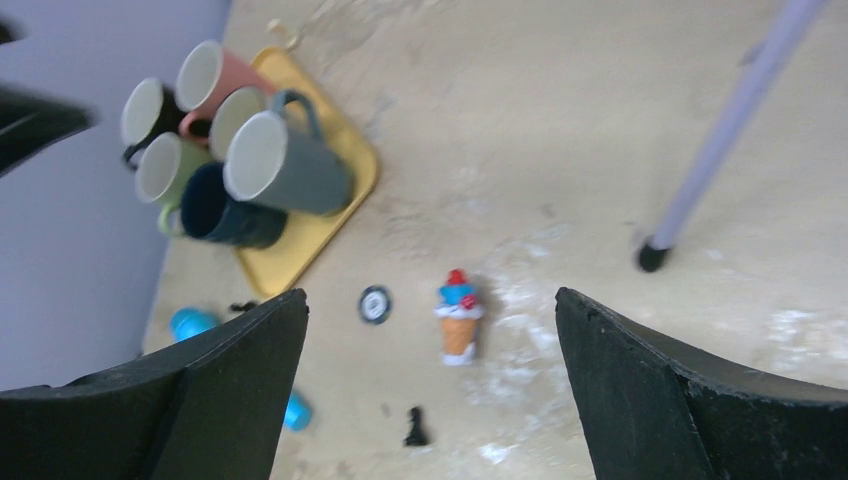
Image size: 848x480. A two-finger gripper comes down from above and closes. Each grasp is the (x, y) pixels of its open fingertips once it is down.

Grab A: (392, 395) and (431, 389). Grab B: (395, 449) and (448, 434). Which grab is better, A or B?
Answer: B

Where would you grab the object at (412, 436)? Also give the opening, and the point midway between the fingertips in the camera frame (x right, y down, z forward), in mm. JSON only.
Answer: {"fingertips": [[402, 448], [435, 415]], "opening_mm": 46, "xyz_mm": [-12, 165, 384]}

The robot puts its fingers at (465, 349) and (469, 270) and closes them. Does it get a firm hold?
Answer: No

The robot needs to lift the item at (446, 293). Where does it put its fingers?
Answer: [[451, 369], [475, 267]]

